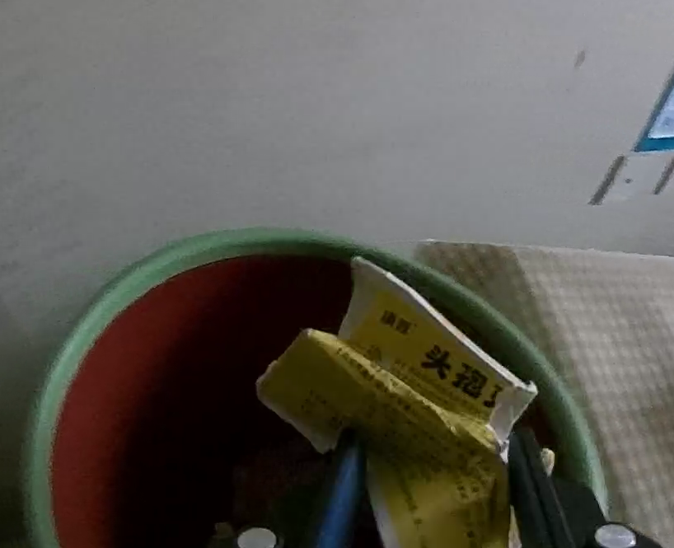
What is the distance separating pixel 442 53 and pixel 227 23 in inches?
6.60

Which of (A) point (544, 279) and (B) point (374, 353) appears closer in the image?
(B) point (374, 353)

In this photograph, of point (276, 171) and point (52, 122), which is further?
point (276, 171)

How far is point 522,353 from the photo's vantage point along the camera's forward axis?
231 mm

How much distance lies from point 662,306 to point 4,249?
46.8 cm

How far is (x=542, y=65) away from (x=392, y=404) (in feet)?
1.31

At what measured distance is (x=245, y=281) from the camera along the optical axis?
0.27m

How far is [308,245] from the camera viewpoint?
0.872 ft

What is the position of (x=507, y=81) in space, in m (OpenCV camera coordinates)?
(0.141, -0.171, 0.405)

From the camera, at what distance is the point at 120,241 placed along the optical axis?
0.36 m

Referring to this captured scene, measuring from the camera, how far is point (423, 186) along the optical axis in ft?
1.52

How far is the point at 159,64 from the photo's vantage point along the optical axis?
277 mm

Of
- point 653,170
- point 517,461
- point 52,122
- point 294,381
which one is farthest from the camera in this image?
point 653,170

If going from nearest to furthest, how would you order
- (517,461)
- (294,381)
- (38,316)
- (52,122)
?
(517,461) → (294,381) → (52,122) → (38,316)

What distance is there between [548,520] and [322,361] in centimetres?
6.7

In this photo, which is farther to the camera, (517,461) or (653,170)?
(653,170)

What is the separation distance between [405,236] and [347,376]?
397 mm

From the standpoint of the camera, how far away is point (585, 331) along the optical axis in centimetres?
27.9

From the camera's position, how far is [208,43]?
0.921 ft

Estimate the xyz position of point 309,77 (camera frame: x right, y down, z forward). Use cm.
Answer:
(-2.3, -13.4, 33.0)

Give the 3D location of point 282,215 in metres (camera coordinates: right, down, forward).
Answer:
(-0.045, -0.048, 0.414)

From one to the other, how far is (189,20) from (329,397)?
0.801 feet

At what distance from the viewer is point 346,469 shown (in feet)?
0.34
